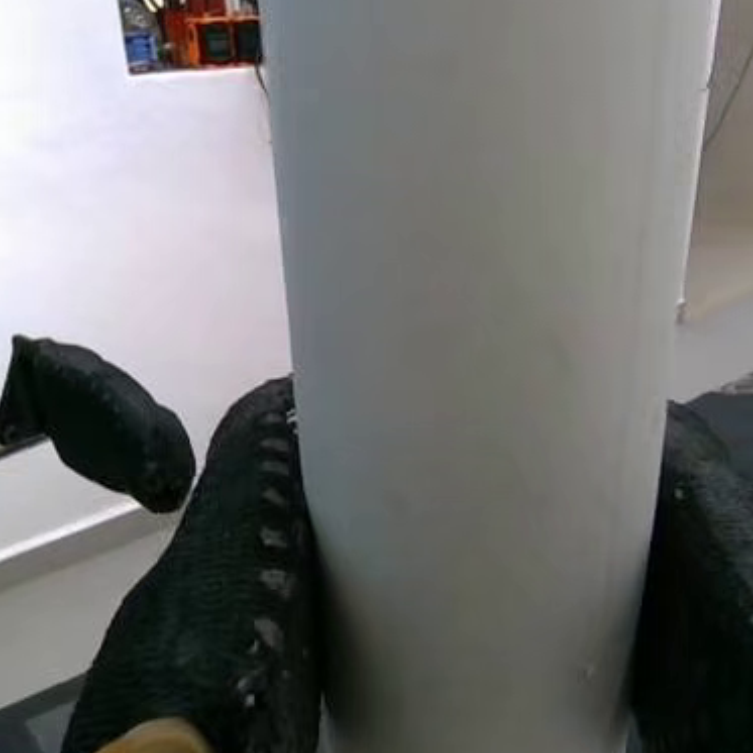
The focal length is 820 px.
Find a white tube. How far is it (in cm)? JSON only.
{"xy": [489, 61], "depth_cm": 5.3}
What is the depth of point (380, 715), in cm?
7.4
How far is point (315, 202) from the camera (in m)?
0.060
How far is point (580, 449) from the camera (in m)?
0.061
